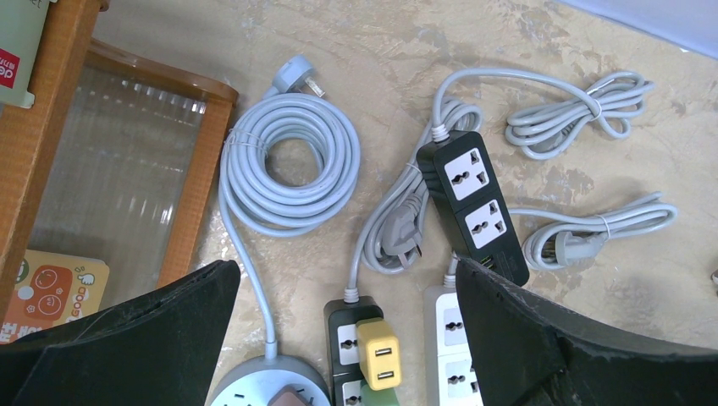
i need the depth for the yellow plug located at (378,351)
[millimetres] 268 mm
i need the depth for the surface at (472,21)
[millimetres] 366 mm
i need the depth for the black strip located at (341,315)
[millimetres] 308 mm
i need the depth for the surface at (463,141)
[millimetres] 294 mm
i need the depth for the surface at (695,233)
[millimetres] 428 mm
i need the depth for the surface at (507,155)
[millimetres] 374 mm
